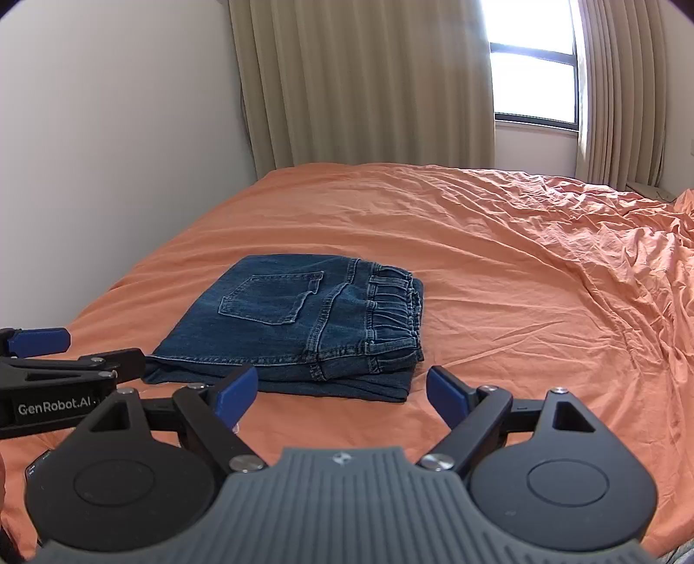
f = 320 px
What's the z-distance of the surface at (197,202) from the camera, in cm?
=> Approximately 142.2 cm.
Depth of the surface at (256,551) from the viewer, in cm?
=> 3.3 cm or so.
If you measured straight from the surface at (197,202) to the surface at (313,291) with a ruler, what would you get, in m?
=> Somewhere around 1.280 m.
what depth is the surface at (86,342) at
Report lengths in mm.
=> The camera is 407 mm from the surface at (86,342).
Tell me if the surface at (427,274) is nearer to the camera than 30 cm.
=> no
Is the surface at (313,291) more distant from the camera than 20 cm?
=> yes
